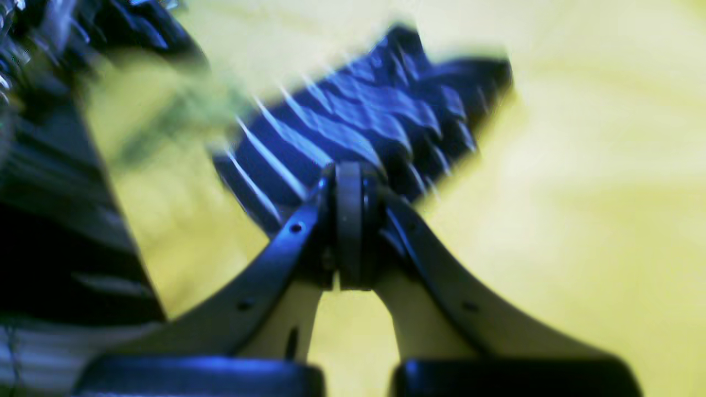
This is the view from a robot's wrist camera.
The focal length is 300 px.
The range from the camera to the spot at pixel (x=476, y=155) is 26.4 centimeters.
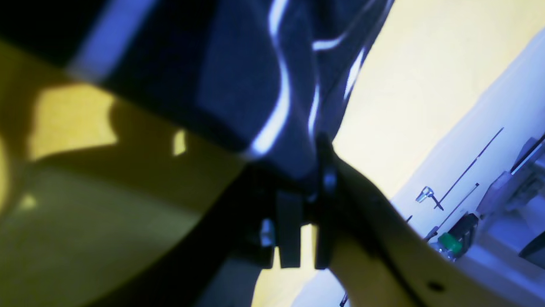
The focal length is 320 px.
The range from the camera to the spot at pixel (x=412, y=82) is 16.4 centimeters.
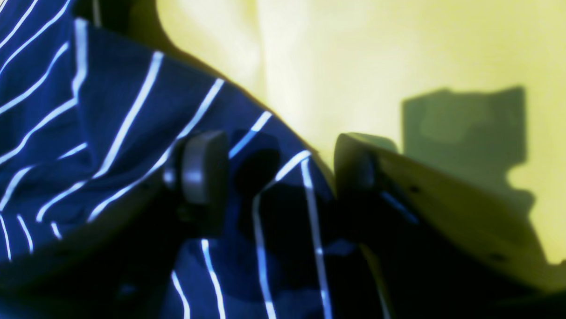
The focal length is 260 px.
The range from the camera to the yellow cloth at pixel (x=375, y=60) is 11.1 centimeters.
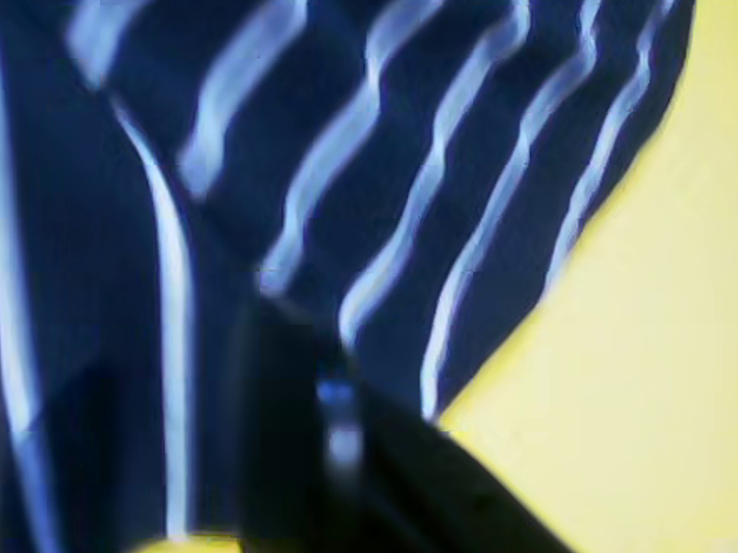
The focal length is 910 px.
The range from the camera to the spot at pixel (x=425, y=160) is 21.6 centimeters.
